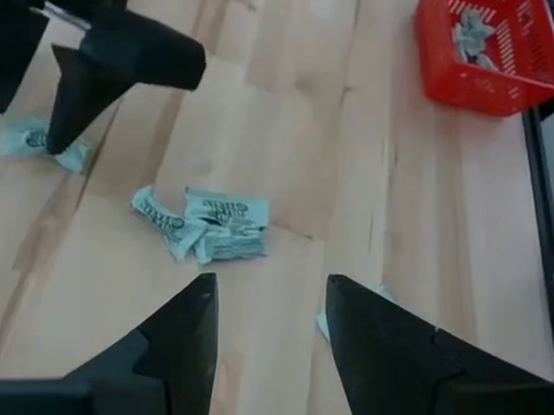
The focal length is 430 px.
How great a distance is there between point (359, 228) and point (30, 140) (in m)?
0.243

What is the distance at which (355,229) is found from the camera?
1.081ft

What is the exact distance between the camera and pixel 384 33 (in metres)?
0.441

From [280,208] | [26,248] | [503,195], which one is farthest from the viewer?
[503,195]

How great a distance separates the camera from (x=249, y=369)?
0.857ft

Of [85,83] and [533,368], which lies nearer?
[85,83]

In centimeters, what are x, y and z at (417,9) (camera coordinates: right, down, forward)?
(14.5, -20.7, 46.2)

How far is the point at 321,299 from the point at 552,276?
0.195m

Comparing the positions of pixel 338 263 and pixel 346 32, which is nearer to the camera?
pixel 338 263

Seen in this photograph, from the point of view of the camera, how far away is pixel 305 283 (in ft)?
0.978

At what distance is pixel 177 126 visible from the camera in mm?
322

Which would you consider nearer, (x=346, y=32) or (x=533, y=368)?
(x=533, y=368)

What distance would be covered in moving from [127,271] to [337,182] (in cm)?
17.4

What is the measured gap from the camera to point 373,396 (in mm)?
80

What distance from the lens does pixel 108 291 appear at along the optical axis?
0.838 feet

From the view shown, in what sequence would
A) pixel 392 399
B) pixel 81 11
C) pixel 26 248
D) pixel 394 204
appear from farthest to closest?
pixel 394 204 → pixel 26 248 → pixel 81 11 → pixel 392 399

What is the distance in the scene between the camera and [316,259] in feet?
1.011

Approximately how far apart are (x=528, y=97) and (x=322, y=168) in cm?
20.1

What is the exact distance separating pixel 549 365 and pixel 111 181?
0.345 meters

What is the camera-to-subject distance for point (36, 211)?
0.262m

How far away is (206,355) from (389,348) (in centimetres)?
3.5

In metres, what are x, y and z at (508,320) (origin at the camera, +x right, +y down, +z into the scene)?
(0.174, 0.085, 0.335)

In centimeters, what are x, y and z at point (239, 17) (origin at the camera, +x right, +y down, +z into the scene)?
(-3.6, -17.5, 39.3)
